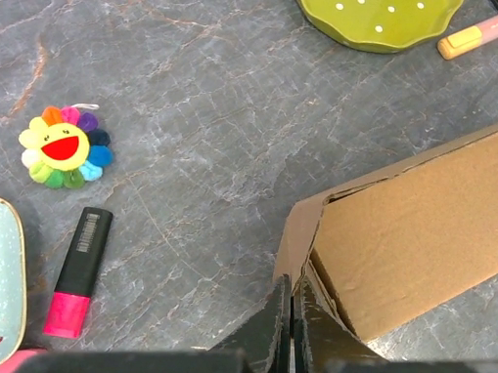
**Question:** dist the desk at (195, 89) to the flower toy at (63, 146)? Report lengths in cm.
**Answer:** 12.7 centimetres

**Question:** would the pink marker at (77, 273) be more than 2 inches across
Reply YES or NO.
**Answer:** NO

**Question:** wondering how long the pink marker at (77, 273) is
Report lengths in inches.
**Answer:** 4.1 inches

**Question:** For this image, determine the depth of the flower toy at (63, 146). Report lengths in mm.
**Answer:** 318 millimetres

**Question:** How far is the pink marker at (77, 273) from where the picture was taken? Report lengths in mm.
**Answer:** 302 millimetres

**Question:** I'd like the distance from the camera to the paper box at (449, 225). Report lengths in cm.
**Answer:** 17.2 centimetres

